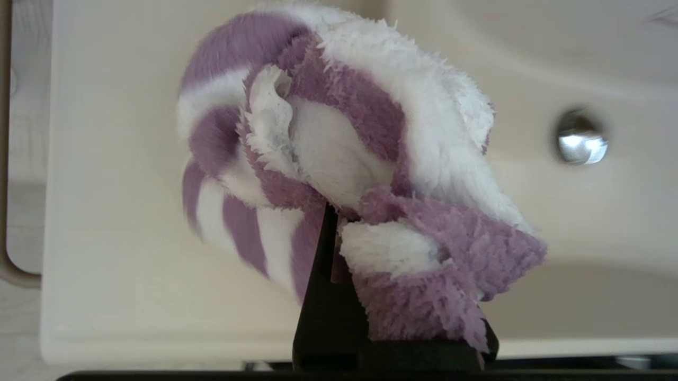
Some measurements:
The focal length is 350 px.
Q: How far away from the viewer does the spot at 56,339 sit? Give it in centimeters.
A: Approximately 25.5 centimeters.
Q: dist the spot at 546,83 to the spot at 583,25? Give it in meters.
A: Approximately 0.069 meters.
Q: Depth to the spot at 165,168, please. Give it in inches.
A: Approximately 10.3 inches.
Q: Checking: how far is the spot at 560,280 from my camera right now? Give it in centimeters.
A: Approximately 38.8 centimeters.
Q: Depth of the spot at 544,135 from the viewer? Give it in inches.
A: Approximately 16.2 inches.
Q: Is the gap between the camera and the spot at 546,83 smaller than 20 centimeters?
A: No.
